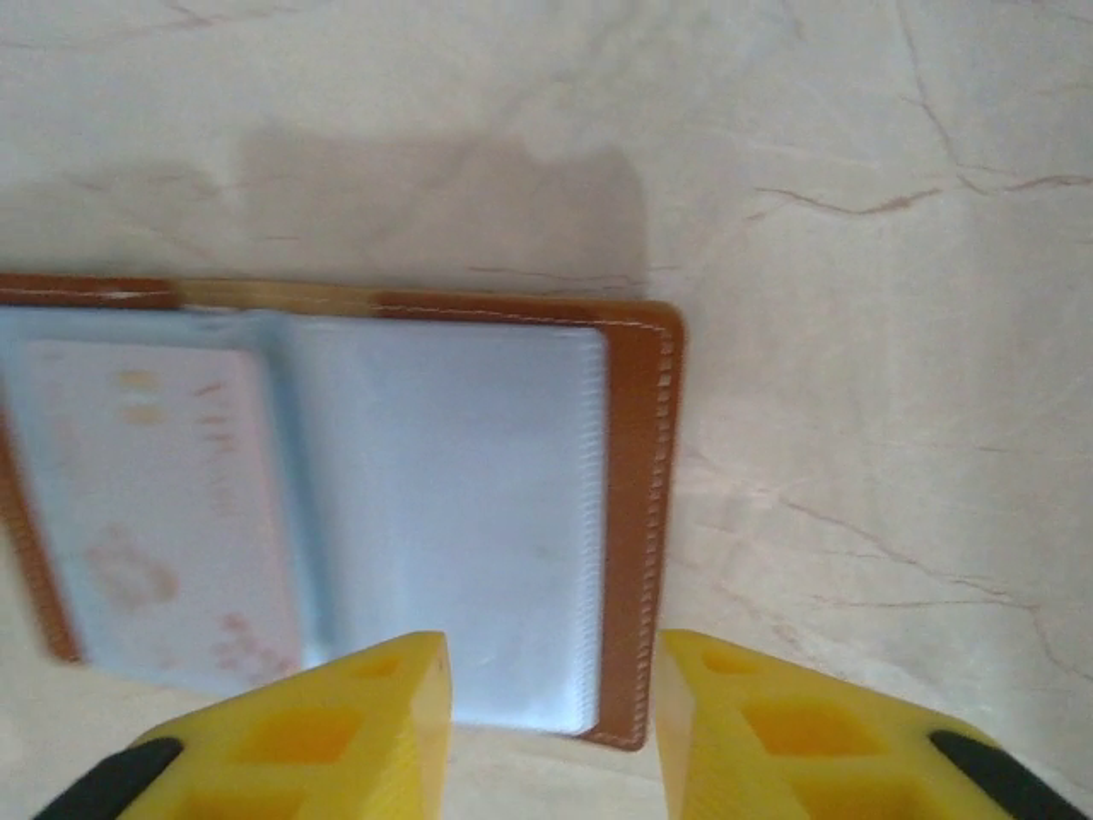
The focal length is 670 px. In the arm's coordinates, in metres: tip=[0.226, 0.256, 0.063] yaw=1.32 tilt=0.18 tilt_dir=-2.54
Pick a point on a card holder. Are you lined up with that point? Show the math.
Card holder: at (602, 639)
Where the gripper would land: (575, 522)
Error right in the picture ≈ 0.006 m
Error up in the picture ≈ -0.030 m
Picture right, in the arm's axes = (cos(yaw), sin(yaw)) = (cos(1.32), sin(1.32)) = (0.248, 0.969)
Picture up, in the arm's axes = (-sin(yaw), cos(yaw)) = (-0.969, 0.248)
Move = error right × picture right + error up × picture up = 0.006 × (0.248, 0.969) + (-0.030) × (-0.969, 0.248) = (0.031, -0.002) m
Goal = tip + move = (0.226, 0.256) + (0.031, -0.002) = (0.257, 0.254) m
Distance to move = √(0.031² + (-0.002)²) = 0.031 m
Lined up (within 0.02 m)? 0.031 ≥ 0.02, so no
